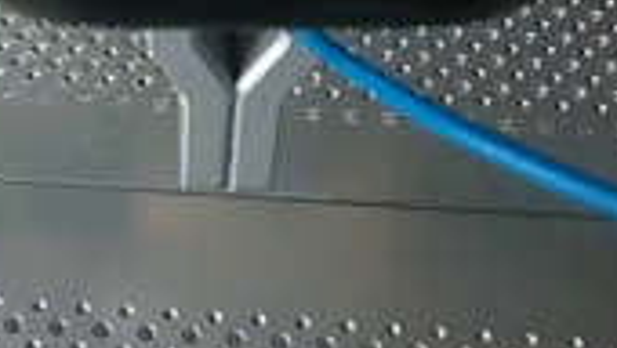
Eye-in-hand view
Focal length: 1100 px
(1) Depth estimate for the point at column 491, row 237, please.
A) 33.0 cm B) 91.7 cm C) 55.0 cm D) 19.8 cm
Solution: C
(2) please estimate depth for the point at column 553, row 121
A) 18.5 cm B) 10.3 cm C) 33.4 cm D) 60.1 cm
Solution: D
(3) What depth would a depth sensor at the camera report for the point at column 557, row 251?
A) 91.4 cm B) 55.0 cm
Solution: B
